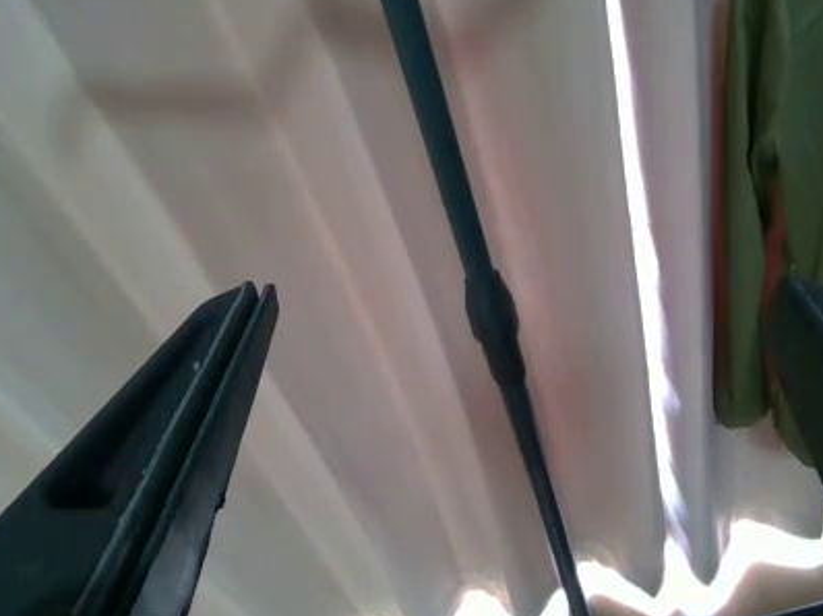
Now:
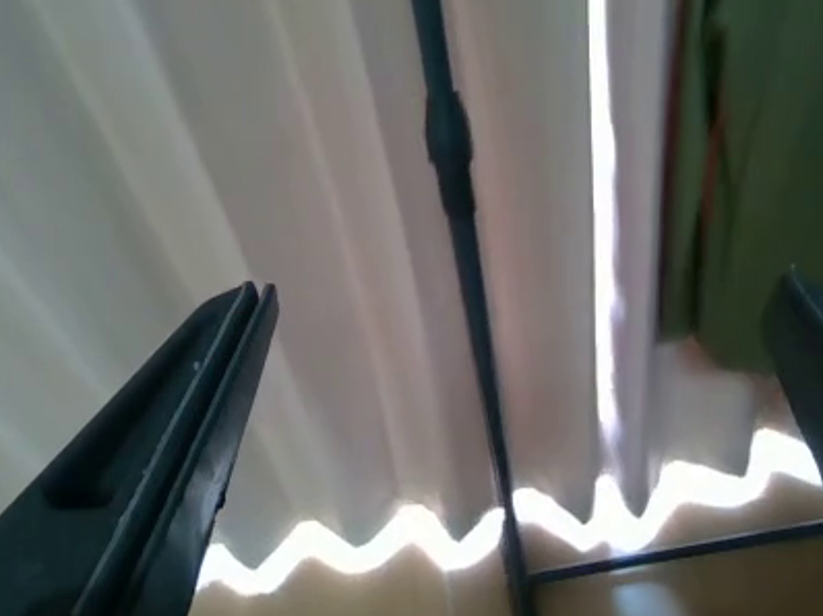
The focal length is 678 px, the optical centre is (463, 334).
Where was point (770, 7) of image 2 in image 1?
[819, 119]
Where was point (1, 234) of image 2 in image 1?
[41, 415]
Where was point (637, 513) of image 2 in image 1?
[708, 581]
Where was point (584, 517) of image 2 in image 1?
[653, 591]
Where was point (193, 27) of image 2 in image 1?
[213, 207]
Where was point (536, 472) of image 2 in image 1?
[598, 545]
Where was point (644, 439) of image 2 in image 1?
[708, 513]
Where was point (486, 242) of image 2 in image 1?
[531, 353]
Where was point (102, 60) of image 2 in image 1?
[124, 248]
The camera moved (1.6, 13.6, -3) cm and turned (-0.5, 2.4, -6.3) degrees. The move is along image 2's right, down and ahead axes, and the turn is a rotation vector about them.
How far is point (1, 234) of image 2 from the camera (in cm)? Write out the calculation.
Match in image 1: (41, 415)
Lens distortion: small
Without the rotation = (41, 415) rotated by (0.5, -2.4, 6.3) degrees = (-5, 362)
Shift in y = 362 - 234 = 128 px
Pixels from centre = 362 - 334 = 28 px
Depth = (focal length * move down - pixels from centre * move ahead) / shift = (678 * 13.6 - 28 * (-3)) / 128 = (9220.8 - (-84)) / 128 = 9304.8 / 128 = 72.7 cm
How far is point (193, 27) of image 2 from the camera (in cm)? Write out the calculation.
Match in image 1: (213, 207)
Lens distortion: small
Without the rotation = (213, 207) rotated by (0.5, -2.4, 6.3) degrees = (196, 170)
Shift in y = 170 - 27 = 143 px
Pixels from centre = 170 - 334 = -164 px
Depth = (focal length * move down - pixels from centre * move ahead) / shift = (678 * 13.6 - (-164) * (-3)) / 143 = (9220.8 - 492) / 143 = 8728.8 / 143 = 61.0 cm
